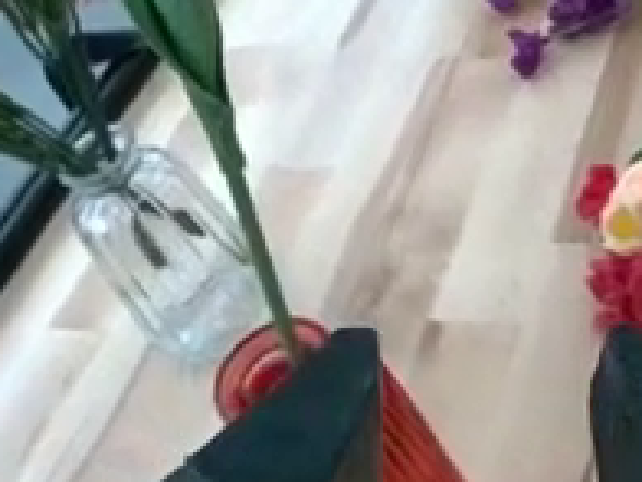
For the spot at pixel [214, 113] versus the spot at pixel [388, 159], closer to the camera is the spot at pixel [214, 113].
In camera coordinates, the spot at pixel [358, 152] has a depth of 0.550 m.
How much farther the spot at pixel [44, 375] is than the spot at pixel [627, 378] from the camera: 0.449 m.
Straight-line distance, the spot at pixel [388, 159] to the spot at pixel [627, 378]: 0.448 m.
